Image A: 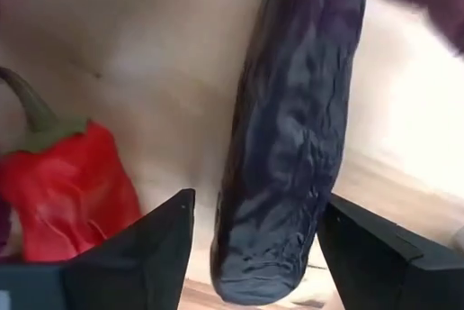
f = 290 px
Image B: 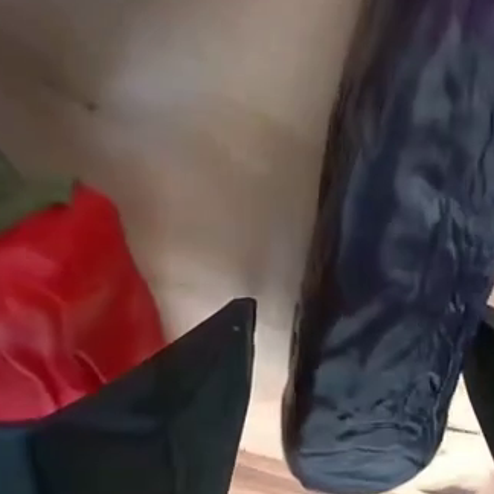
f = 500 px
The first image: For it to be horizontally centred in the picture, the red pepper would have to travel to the right.
